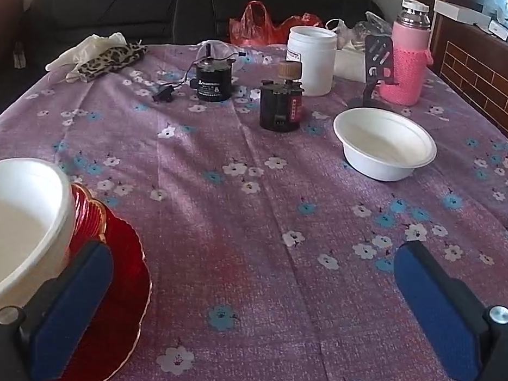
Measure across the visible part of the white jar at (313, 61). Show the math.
Physical size ≈ 7.9 cm
Endpoints: (287, 59), (334, 63)
Size in pixels = √((334 − 287)² + (63 − 59)²) = 47 px
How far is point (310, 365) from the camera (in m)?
0.195
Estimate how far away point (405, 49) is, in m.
0.505
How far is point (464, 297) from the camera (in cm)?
7.0
